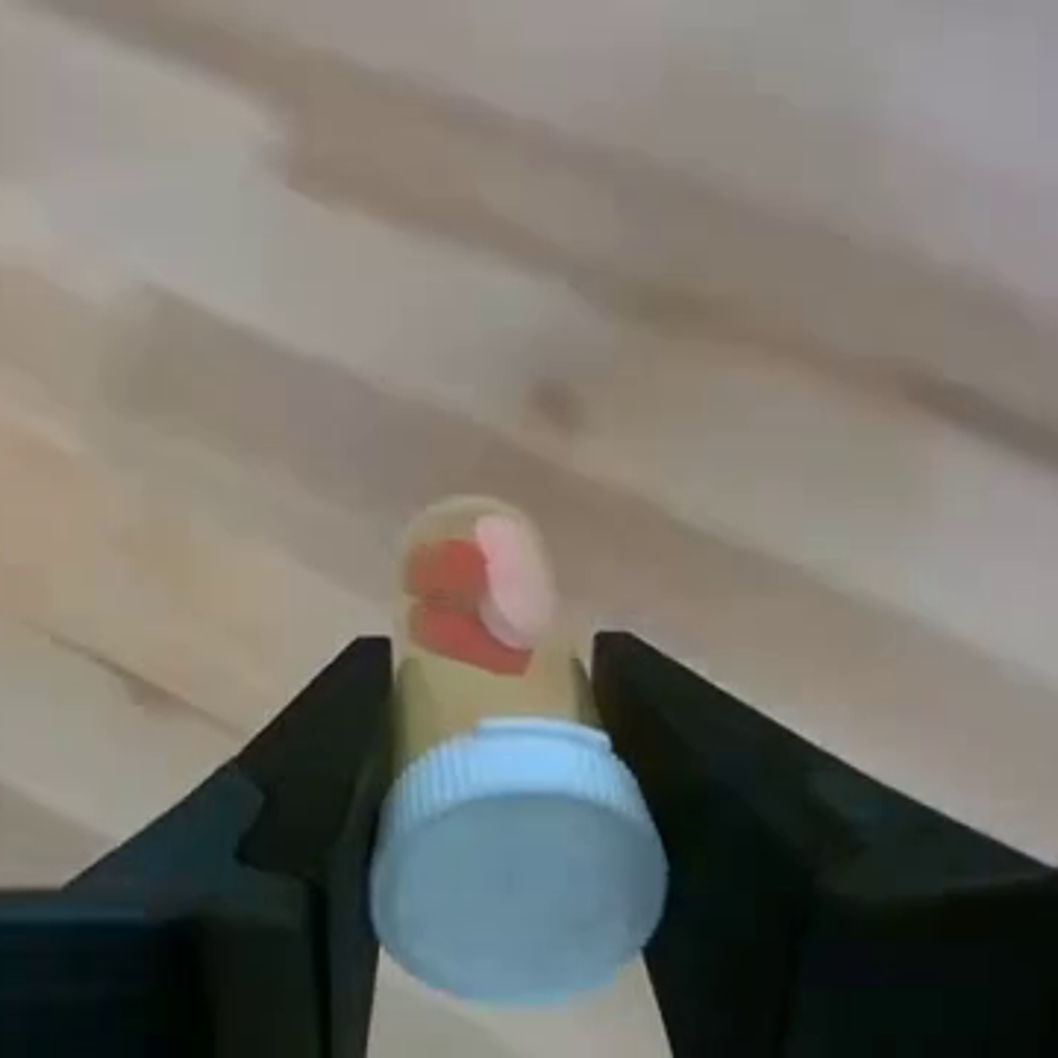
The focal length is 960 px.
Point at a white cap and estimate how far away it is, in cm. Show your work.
Location: (521, 862)
Edge pixels: (518, 721), (518, 1003)
Span in the image = 1003 − 721 = 282 px
Physical span ≈ 2.5 cm
Depth = focal length × physical span / span in the image = 960 × 2.5 / 282 = 8.5 cm
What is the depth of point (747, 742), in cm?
8.0
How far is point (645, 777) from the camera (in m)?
0.091
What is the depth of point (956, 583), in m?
0.180
